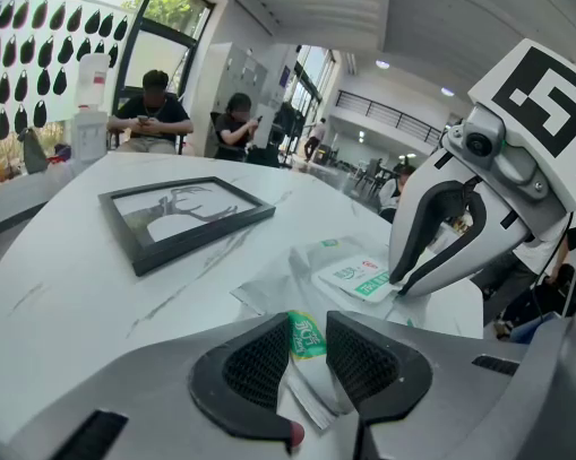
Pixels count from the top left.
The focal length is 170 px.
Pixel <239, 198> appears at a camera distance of 28.3 cm.
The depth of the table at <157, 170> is 30.2 cm.
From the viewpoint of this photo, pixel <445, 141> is 8.9 cm away.
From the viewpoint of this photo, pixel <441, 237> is 141.7 cm away.
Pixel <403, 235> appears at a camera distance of 11.9 cm.
